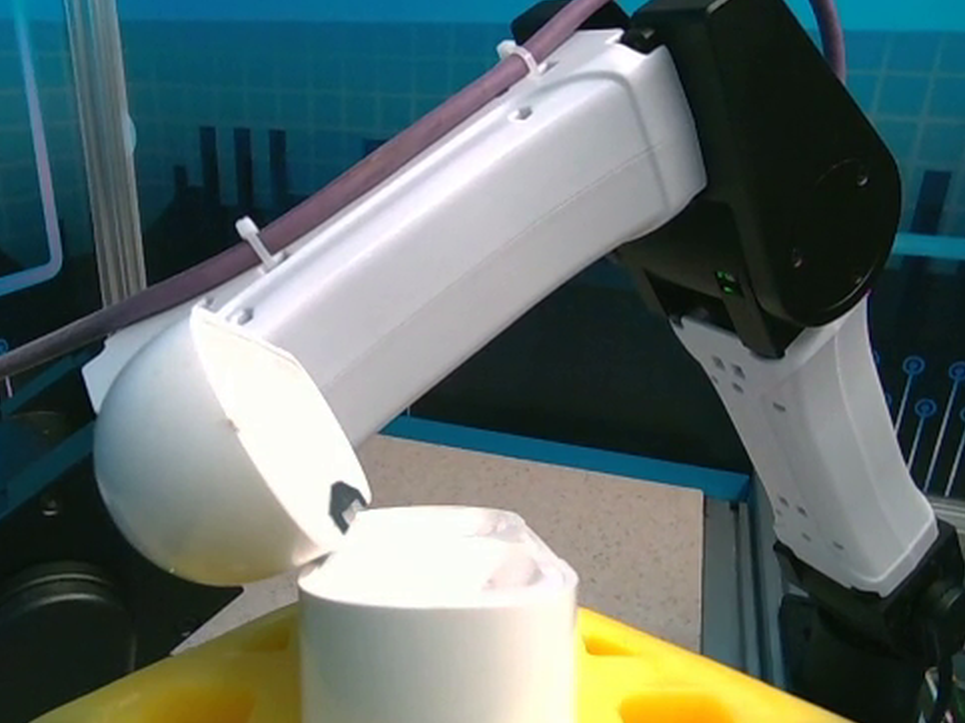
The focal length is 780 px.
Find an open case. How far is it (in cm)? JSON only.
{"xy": [430, 656], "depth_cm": 5.0}
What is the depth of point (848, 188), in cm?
24.5
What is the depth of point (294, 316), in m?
0.191
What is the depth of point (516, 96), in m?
0.218
